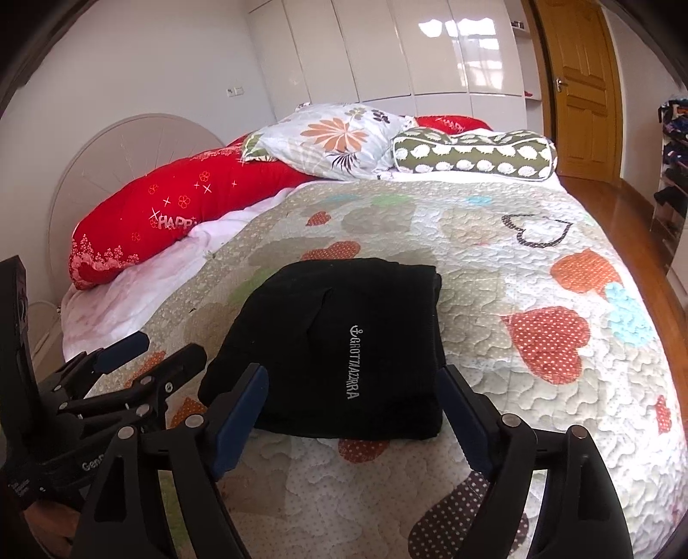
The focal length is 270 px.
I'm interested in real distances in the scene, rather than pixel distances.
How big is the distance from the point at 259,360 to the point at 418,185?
48.4 centimetres

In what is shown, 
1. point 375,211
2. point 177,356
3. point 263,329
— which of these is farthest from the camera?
point 375,211

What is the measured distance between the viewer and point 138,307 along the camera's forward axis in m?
0.44

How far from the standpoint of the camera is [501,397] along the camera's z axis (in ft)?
0.56

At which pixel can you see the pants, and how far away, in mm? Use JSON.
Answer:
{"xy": [344, 344], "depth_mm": 202}

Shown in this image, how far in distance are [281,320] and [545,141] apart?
639mm

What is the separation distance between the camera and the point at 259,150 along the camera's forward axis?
63.8cm

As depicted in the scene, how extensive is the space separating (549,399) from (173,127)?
1933 mm

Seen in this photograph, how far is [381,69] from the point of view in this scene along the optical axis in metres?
1.38

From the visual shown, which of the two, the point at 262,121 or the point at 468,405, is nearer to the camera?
the point at 468,405

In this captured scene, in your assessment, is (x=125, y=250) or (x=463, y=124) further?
(x=463, y=124)

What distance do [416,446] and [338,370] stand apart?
0.266 ft

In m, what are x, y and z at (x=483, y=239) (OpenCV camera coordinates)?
(0.183, -0.075, 0.326)

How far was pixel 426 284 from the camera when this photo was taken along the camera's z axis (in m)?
0.23

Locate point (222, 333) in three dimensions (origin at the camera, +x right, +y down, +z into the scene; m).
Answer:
(-0.162, 0.050, 0.309)

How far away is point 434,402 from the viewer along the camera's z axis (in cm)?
16.5

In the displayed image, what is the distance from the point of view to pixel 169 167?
2.051ft

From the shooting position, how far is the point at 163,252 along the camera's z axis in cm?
66.5
